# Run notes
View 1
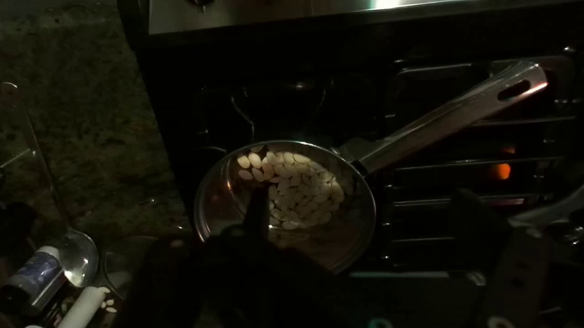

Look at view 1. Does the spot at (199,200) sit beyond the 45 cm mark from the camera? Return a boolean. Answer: false
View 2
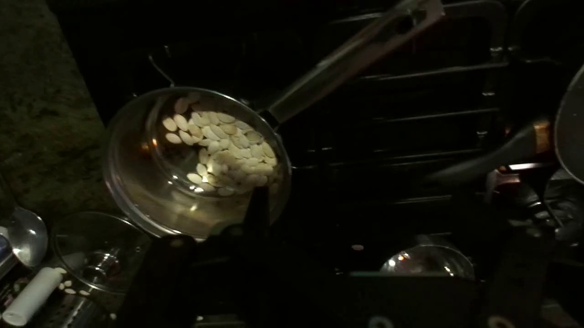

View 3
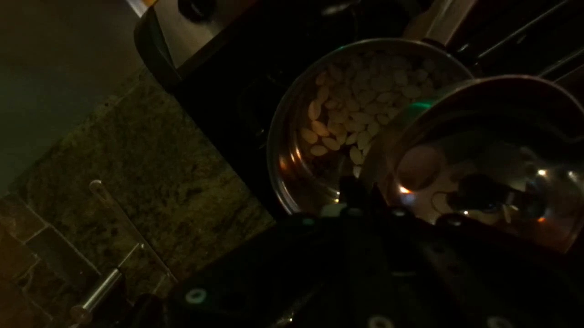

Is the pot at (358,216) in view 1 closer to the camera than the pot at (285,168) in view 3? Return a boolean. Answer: false
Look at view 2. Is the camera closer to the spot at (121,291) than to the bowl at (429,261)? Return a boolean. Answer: false
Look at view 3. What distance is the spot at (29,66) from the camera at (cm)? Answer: 42.3 cm
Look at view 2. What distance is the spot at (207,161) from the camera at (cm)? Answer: 41.2 cm
